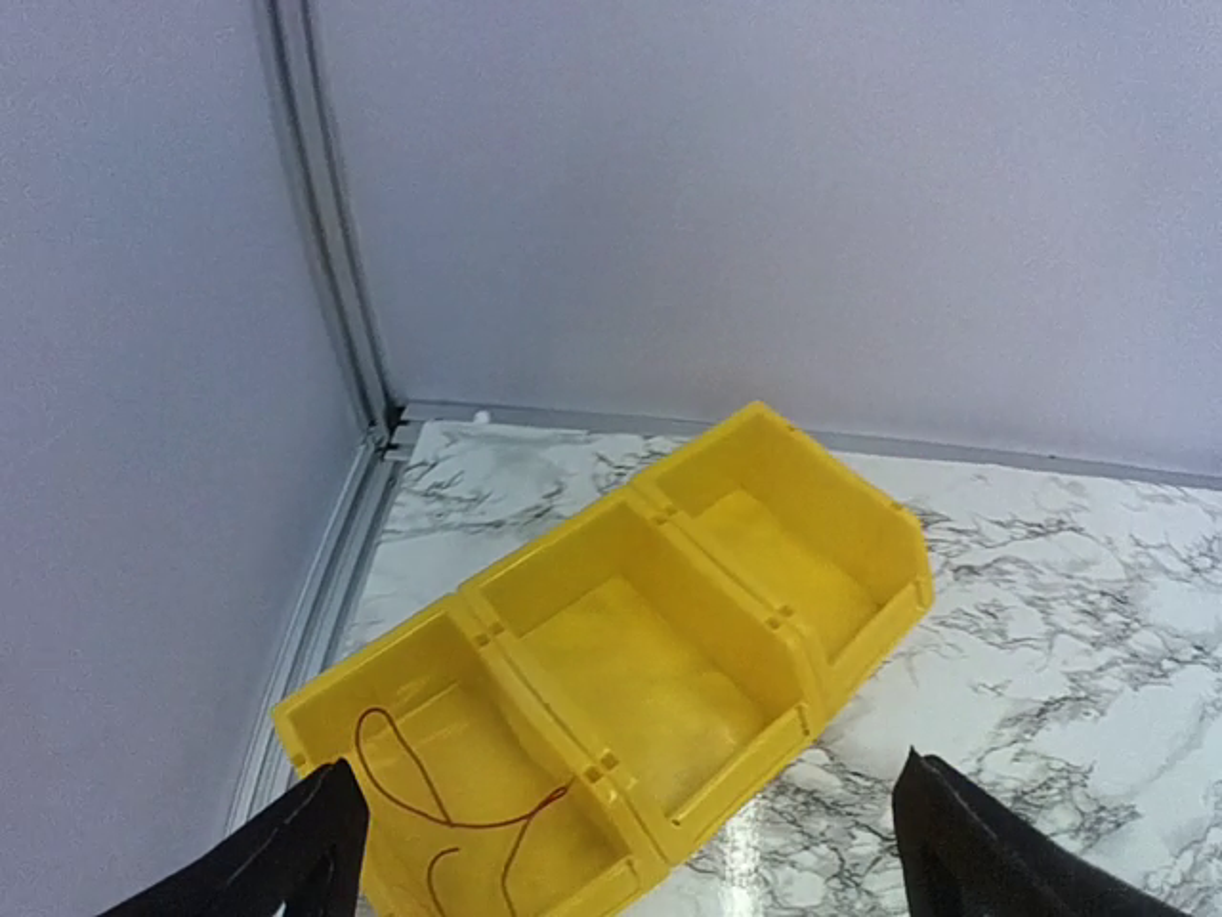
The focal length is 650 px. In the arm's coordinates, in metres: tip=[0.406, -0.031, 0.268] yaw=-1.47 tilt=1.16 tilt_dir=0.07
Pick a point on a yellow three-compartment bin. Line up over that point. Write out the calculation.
Yellow three-compartment bin: at (604, 692)
Going straight down, the gripper lands at: (610, 899)
Gap right in the picture: about -0.003 m
Gap up in the picture: about 0.128 m
Picture right, in the arm's axes = (cos(yaw), sin(yaw)) = (cos(-1.47), sin(-1.47)) = (0.101, -0.995)
Picture up, in the arm's axes = (-sin(yaw), cos(yaw)) = (0.995, 0.101)
Move = gap right * picture right + gap up * picture up = -0.003 * (0.101, -0.995) + 0.128 * (0.995, 0.101) = (0.127, 0.016) m
Goal = tip + move = (0.406, -0.031) + (0.127, 0.016) = (0.533, -0.015) m
Length of the move = sqrt(0.127^2 + 0.016^2) = 0.128 m
Lined up to begin with (within 0.02 m)? 0.128 >= 0.02, so no
